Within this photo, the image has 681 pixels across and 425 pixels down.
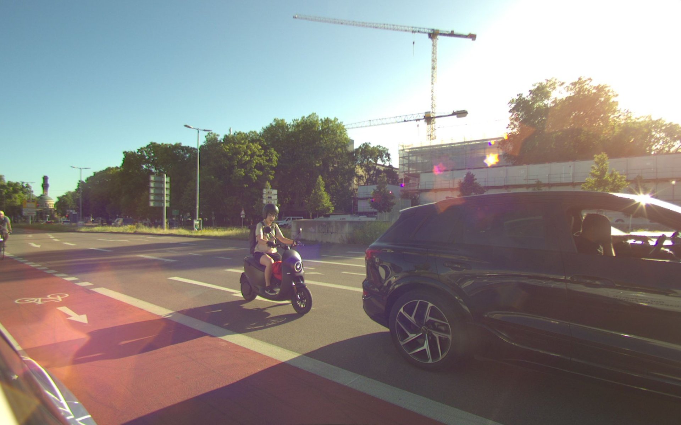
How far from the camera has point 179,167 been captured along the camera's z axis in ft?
246

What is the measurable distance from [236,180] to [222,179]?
3.99 metres

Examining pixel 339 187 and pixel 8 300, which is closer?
pixel 8 300

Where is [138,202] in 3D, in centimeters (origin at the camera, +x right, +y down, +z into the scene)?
(-4442, -194, 7999)

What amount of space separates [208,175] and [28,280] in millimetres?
56900

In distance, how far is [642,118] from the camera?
5468 centimetres

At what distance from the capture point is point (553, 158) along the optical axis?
163 ft

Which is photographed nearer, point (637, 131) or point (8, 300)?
point (8, 300)

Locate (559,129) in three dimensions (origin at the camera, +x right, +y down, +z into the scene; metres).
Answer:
(30.68, -10.92, 48.47)

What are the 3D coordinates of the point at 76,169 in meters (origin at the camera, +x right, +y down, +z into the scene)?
(-35.39, -5.52, 48.46)

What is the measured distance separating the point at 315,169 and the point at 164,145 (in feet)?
107

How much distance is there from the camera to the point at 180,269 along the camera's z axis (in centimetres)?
1034

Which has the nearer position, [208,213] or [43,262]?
[43,262]

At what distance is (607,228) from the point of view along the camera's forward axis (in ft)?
11.1

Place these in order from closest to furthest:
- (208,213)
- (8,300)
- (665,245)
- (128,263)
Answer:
(665,245) < (8,300) < (128,263) < (208,213)

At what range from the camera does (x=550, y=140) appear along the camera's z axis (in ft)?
162

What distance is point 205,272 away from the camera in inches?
377

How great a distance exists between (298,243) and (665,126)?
70.8m

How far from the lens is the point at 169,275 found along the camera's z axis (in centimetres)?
928

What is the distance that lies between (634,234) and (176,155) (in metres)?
81.7

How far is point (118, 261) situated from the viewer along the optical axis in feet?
40.4

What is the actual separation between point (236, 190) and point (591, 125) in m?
54.3

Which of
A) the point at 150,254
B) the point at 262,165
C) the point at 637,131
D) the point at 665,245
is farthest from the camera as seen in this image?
the point at 262,165
